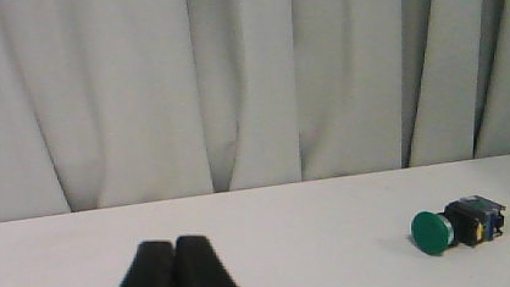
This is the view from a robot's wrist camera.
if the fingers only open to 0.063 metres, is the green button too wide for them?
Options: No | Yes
No
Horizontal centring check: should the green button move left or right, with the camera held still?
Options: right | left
left
